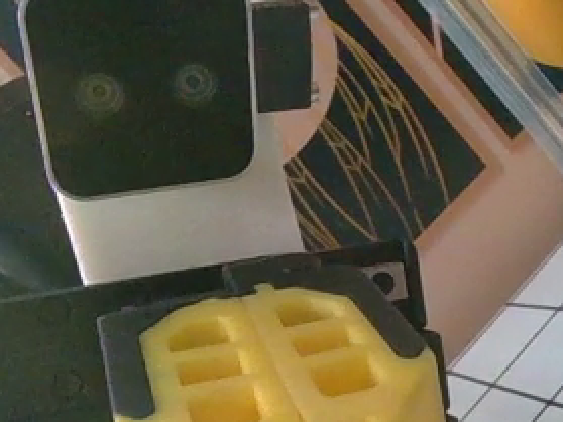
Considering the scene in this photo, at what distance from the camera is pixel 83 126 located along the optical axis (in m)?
0.162

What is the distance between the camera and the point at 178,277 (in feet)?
0.570

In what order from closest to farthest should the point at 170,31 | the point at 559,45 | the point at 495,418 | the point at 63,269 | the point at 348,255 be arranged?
the point at 170,31 → the point at 348,255 → the point at 63,269 → the point at 495,418 → the point at 559,45

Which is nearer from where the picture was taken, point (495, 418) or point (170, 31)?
point (170, 31)

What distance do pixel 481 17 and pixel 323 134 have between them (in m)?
0.223

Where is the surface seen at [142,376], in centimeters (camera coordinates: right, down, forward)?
(-2.2, 2.6, 12.7)

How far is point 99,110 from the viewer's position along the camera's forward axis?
0.530 ft

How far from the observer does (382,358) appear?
0.415 feet

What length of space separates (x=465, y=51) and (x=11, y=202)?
767 mm

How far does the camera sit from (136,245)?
0.172 metres

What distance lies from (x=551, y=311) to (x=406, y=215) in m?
0.208

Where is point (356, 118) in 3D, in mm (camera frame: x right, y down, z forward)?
(84, -101, 889)

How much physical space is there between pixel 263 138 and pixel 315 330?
5.5cm

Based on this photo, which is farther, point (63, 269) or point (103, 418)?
point (63, 269)

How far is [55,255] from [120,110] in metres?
0.081

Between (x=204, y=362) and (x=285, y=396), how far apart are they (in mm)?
18

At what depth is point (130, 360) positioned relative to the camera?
13.2cm

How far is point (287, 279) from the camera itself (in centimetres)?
15.8

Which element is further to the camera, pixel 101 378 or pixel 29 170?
pixel 29 170

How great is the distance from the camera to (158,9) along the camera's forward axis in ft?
0.519

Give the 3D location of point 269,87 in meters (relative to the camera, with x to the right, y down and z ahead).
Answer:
(-0.002, -0.026, 0.175)

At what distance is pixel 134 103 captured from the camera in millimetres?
163

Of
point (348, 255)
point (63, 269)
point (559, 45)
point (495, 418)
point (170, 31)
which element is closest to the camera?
point (170, 31)
